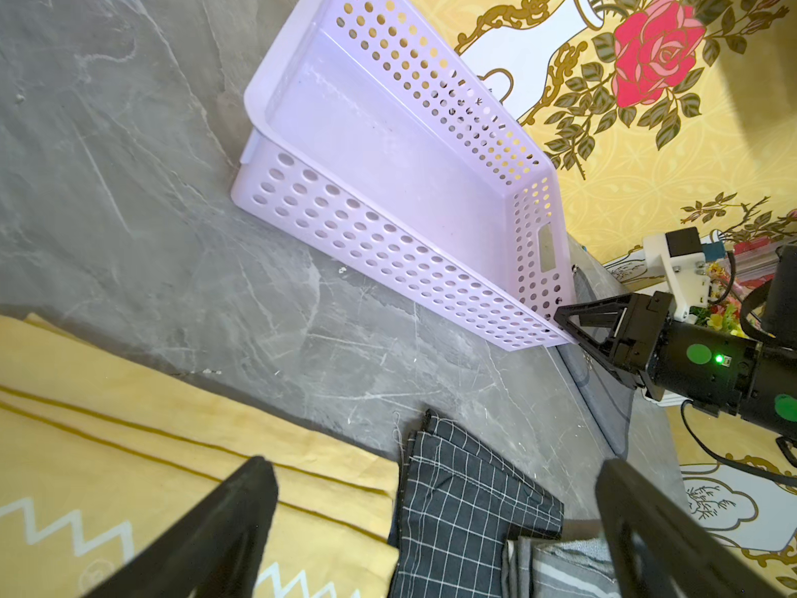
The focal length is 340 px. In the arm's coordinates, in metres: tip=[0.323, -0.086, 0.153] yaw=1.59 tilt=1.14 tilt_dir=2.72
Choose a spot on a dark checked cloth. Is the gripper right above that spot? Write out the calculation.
Dark checked cloth: pixel (470, 503)
Spot straight below the gripper: (254, 480)
Offset right in the image ~ 0.169 m
Offset up in the image ~ -0.016 m
Image right, in the arm's axes = (cos(yaw), sin(yaw)) = (cos(1.59), sin(1.59)) = (-0.019, 1.000)
Image up, in the arm's axes = (-sin(yaw), cos(yaw)) = (-1.000, -0.019)
Move = offset right * image right + offset up * image up = 0.169 * (-0.019, 1.000) + (-0.016) * (-1.000, -0.019) = (0.013, 0.169) m
Target = tip + move = (0.323, -0.086) + (0.013, 0.169) = (0.336, 0.083) m
Distance to move = sqrt(0.013**2 + 0.169**2) = 0.169 m
Lined up (within 0.02 m)? 0.169 >= 0.02, so no
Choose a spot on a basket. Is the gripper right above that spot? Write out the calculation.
Basket: pixel (392, 167)
Spot straight below the gripper: (254, 480)
Offset right in the image ~ 0.075 m
Offset up in the image ~ 0.277 m
Image right, in the arm's axes = (cos(yaw), sin(yaw)) = (cos(1.59), sin(1.59)) = (-0.019, 1.000)
Image up, in the arm's axes = (-sin(yaw), cos(yaw)) = (-1.000, -0.019)
Move = offset right * image right + offset up * image up = 0.075 * (-0.019, 1.000) + 0.277 * (-1.000, -0.019) = (-0.278, 0.070) m
Target = tip + move = (0.323, -0.086) + (-0.278, 0.070) = (0.045, -0.016) m
Distance to move = sqrt((-0.278)**2 + 0.070**2) = 0.287 m
Lined up (within 0.02 m)? 0.287 >= 0.02, so no
